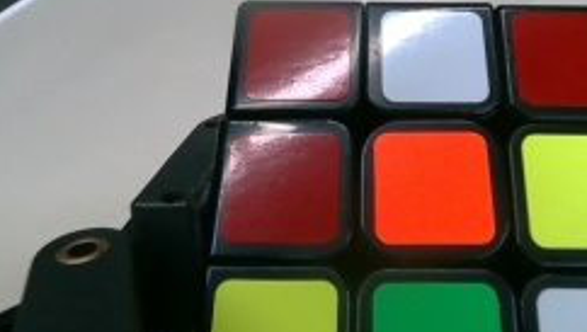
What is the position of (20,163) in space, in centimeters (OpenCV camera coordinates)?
(-8.4, -0.1, 17.4)

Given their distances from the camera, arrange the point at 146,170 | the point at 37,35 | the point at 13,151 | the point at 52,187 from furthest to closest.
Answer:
the point at 146,170
the point at 52,187
the point at 13,151
the point at 37,35

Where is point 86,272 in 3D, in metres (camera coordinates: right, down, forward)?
(-0.025, 0.013, 0.069)

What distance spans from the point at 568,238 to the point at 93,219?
0.189 m

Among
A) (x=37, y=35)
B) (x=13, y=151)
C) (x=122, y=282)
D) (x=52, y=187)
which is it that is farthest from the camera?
(x=52, y=187)

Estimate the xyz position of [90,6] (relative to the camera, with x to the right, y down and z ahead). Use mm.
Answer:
(-55, -44, 148)

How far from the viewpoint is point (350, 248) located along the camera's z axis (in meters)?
0.069

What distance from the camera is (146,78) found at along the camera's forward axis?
18.2 centimetres

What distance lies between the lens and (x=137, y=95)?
0.186 metres

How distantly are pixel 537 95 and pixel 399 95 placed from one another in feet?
0.065

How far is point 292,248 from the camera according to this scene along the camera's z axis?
7.0cm

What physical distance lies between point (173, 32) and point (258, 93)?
0.107m

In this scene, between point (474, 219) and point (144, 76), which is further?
point (144, 76)

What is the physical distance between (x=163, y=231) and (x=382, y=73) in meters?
0.038

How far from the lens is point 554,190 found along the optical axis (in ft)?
0.217

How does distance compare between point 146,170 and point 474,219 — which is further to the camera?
point 146,170

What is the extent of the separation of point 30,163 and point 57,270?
0.396 ft

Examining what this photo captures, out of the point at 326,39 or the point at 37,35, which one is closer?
the point at 326,39

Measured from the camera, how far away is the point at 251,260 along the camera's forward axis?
0.070 meters

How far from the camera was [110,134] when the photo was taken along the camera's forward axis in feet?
0.627

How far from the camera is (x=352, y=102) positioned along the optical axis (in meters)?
0.076

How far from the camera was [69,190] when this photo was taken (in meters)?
0.197
